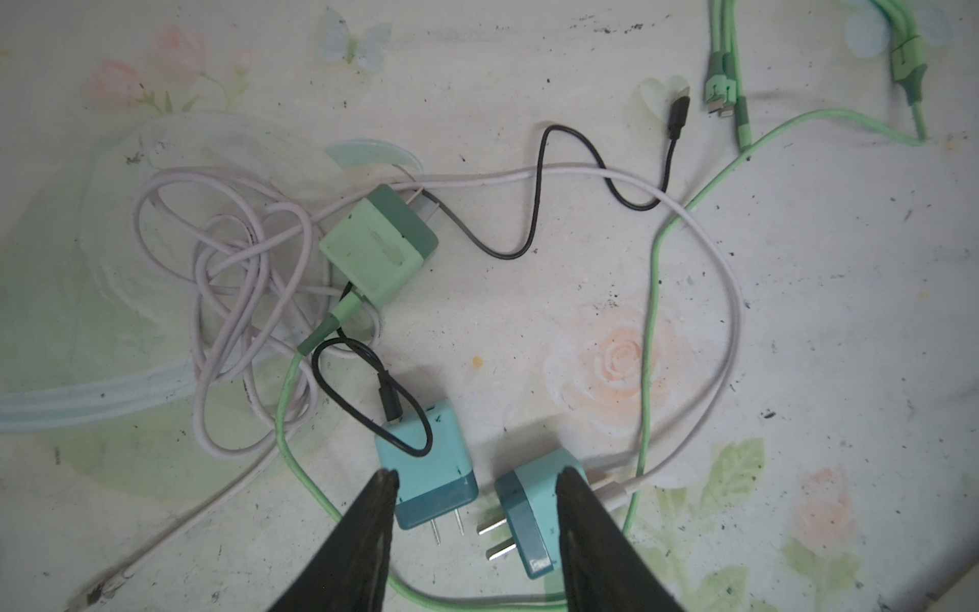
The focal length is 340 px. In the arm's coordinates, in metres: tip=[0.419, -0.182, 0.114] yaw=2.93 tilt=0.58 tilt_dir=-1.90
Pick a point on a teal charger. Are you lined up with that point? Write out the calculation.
Teal charger: at (436, 477)
Where the gripper would land: (461, 422)
Offset right in the image ~ -0.011 m
Offset up in the image ~ -0.023 m
Image right, in the arm's axes = (cos(yaw), sin(yaw)) = (cos(2.93), sin(2.93)) = (-0.978, 0.210)
Image up, in the arm's axes = (-sin(yaw), cos(yaw)) = (-0.210, -0.978)
Move = offset right * image right + offset up * image up = -0.011 * (-0.978, 0.210) + (-0.023) * (-0.210, -0.978) = (0.016, 0.020) m
New position = tip + move = (0.419, -0.182) + (0.016, 0.020) = (0.435, -0.162) m
Length of the move = sqrt(0.016**2 + 0.020**2) = 0.026 m
Lined up (within 0.02 m)? 0.026 >= 0.02, so no
